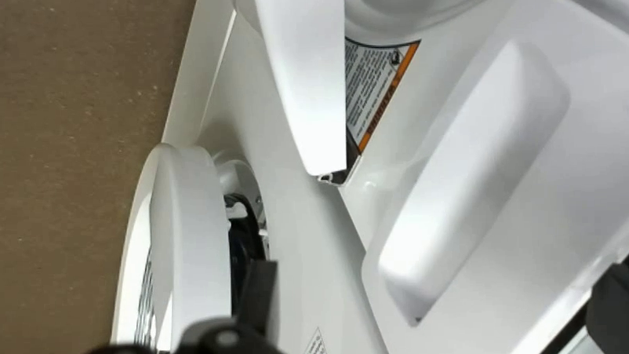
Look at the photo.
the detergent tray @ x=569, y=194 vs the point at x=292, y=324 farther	the point at x=292, y=324
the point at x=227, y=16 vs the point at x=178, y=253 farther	the point at x=227, y=16
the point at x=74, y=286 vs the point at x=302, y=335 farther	the point at x=74, y=286
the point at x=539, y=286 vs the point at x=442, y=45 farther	the point at x=442, y=45
